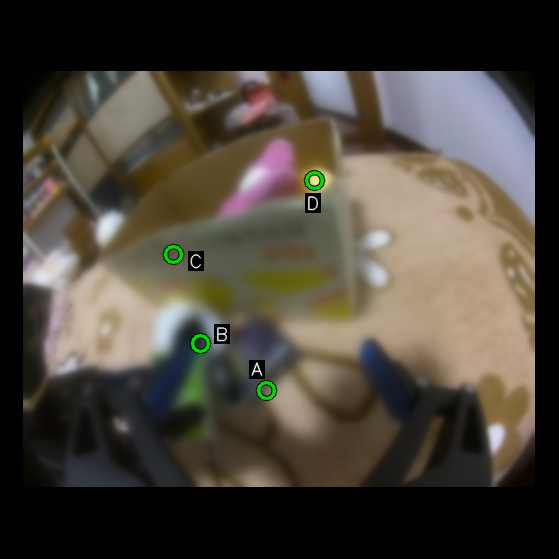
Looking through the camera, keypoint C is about 10 centimeters away.
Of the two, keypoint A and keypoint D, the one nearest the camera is keypoint A.
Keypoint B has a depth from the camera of 16 centimeters.
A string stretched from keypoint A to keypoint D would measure 17 centimeters.
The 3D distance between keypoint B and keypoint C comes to 9 centimeters.
